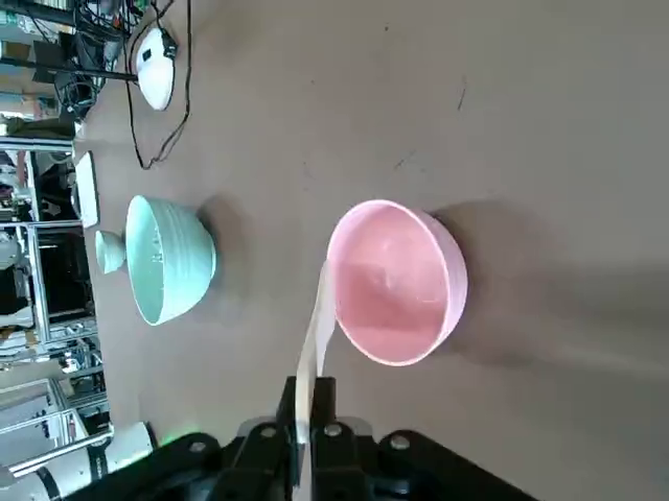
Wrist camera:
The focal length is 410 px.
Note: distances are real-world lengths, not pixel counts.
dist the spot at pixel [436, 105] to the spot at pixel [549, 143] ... 9.1 cm.
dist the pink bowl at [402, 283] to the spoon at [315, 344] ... 18.9 cm.
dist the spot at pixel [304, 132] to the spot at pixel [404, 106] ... 13.7 cm.
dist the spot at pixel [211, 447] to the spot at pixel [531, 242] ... 22.9 cm.
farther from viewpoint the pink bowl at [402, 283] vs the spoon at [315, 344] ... The pink bowl.
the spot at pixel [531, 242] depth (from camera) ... 26.1 cm.
